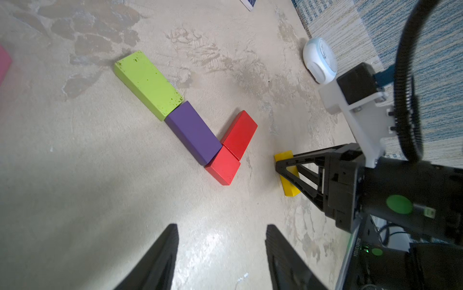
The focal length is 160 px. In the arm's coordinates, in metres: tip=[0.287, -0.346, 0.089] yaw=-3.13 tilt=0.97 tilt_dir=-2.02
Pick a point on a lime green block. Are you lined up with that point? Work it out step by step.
Lime green block: pixel (135, 70)
Where the gripper would land, going straight down: (183, 223)
Gap right in the image ≈ -0.064 m
Gap up in the image ≈ 0.126 m
Image right, in the arm's axes = (cos(yaw), sin(yaw)) = (cos(-3.13), sin(-3.13)) = (-1.000, -0.012)
Image up, in the arm's axes = (-sin(yaw), cos(yaw)) = (0.012, -1.000)
Move = gap right · image right + gap up · image up = -0.064 · (-1.000, -0.012) + 0.126 · (0.012, -1.000) = (0.066, -0.125) m
New position = tip + move = (0.287, -0.346) + (0.066, -0.125) = (0.353, -0.471) m
Distance to move = √(0.066² + (-0.125)²) = 0.141 m
Lined up (within 0.02 m)? 0.141 ≥ 0.02, so no
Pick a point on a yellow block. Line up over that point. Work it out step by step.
Yellow block: pixel (291, 191)
Where the gripper would land, going straight down: (183, 223)
Gap right in the image ≈ 0.156 m
Gap up in the image ≈ 0.032 m
Image right, in the arm's axes = (cos(yaw), sin(yaw)) = (cos(-3.13), sin(-3.13)) = (-1.000, -0.012)
Image up, in the arm's axes = (-sin(yaw), cos(yaw)) = (0.012, -1.000)
Move = gap right · image right + gap up · image up = 0.156 · (-1.000, -0.012) + 0.032 · (0.012, -1.000) = (-0.156, -0.034) m
New position = tip + move = (0.287, -0.346) + (-0.156, -0.034) = (0.131, -0.380) m
Distance to move = √((-0.156)² + (-0.034)²) = 0.160 m
Lined up before moving (within 0.02 m)? 0.160 ≥ 0.02, so no
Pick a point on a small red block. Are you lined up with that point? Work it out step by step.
Small red block: pixel (237, 138)
Where the gripper would land, going straight down: (183, 223)
Gap right in the image ≈ 0.055 m
Gap up in the image ≈ 0.087 m
Image right, in the arm's axes = (cos(yaw), sin(yaw)) = (cos(-3.13), sin(-3.13)) = (-1.000, -0.012)
Image up, in the arm's axes = (-sin(yaw), cos(yaw)) = (0.012, -1.000)
Move = gap right · image right + gap up · image up = 0.055 · (-1.000, -0.012) + 0.087 · (0.012, -1.000) = (-0.054, -0.088) m
New position = tip + move = (0.287, -0.346) + (-0.054, -0.088) = (0.233, -0.434) m
Distance to move = √((-0.054)² + (-0.088)²) = 0.103 m
Lined up (within 0.02 m)? 0.103 ≥ 0.02, so no
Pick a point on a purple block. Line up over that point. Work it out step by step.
Purple block: pixel (184, 121)
Where the gripper would land, going straight down: (183, 223)
Gap right in the image ≈ -0.013 m
Gap up in the image ≈ 0.090 m
Image right, in the arm's axes = (cos(yaw), sin(yaw)) = (cos(-3.13), sin(-3.13)) = (-1.000, -0.012)
Image up, in the arm's axes = (-sin(yaw), cos(yaw)) = (0.012, -1.000)
Move = gap right · image right + gap up · image up = -0.013 · (-1.000, -0.012) + 0.090 · (0.012, -1.000) = (0.014, -0.090) m
New position = tip + move = (0.287, -0.346) + (0.014, -0.090) = (0.301, -0.436) m
Distance to move = √(0.014² + (-0.090)²) = 0.091 m
Lined up before moving (within 0.02 m)? 0.091 ≥ 0.02, so no
